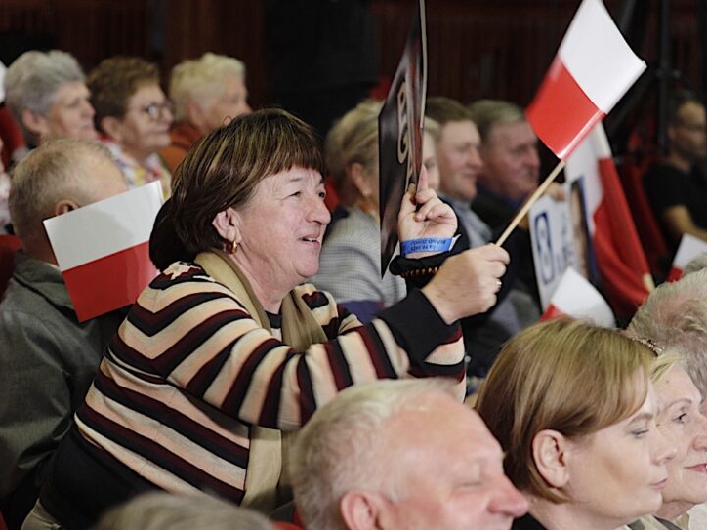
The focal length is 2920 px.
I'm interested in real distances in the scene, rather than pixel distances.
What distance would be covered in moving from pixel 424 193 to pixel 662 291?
127 centimetres

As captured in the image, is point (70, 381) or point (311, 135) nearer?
point (311, 135)

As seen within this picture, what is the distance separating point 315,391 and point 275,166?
55 centimetres

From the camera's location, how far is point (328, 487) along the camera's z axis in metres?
2.90

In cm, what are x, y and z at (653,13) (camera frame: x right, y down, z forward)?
(142, -119, 1386)

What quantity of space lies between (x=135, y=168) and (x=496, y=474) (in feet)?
17.6

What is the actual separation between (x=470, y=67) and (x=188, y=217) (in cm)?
965

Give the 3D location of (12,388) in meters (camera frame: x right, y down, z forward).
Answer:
(-0.56, 0.20, 4.76)

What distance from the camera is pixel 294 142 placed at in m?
4.02

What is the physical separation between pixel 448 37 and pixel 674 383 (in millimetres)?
9556

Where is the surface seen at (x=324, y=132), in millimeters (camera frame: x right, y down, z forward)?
(-99, -456, 10015)

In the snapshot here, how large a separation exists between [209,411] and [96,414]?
21 cm

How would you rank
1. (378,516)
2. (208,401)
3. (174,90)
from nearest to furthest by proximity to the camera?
(378,516) < (208,401) < (174,90)

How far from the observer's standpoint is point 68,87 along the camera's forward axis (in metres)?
8.51

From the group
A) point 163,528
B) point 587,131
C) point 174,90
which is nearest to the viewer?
point 163,528

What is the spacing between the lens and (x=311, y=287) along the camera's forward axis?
436 cm

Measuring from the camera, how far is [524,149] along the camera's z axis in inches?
369

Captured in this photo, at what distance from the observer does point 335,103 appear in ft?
32.7

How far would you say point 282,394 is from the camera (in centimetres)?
356

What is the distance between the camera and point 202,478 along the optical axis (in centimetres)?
377

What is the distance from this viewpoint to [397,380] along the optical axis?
10.7 feet

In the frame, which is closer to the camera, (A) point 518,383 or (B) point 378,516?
(B) point 378,516
